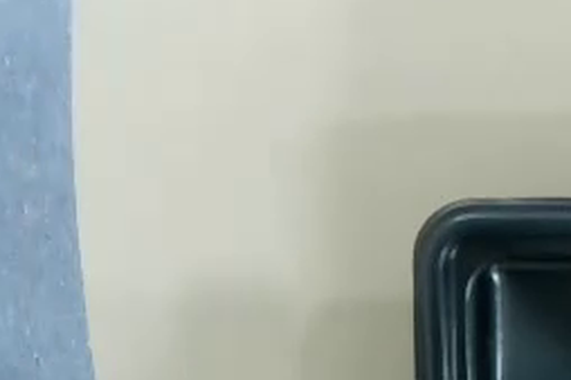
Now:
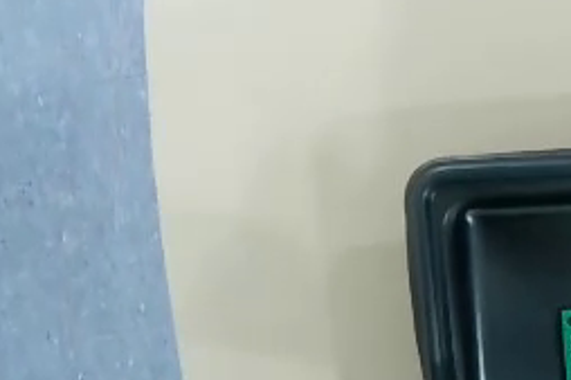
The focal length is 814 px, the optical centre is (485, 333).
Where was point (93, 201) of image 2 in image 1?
[56, 171]
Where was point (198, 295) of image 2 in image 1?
[131, 352]
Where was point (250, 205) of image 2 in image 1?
[201, 238]
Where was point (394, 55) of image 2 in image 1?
[406, 44]
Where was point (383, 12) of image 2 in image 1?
out of view
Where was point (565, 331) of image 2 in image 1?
out of view
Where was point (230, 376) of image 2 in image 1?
out of view
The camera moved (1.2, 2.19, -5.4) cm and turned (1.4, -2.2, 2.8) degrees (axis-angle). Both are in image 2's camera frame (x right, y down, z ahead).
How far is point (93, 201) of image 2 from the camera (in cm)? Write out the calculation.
In image 1: (56, 171)
Lens distortion: too large to triangulate
Depth ≈ 101.8 cm
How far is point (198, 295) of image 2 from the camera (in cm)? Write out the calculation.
In image 1: (131, 352)
Lens distortion: too large to triangulate
Depth ≈ 21.8 cm
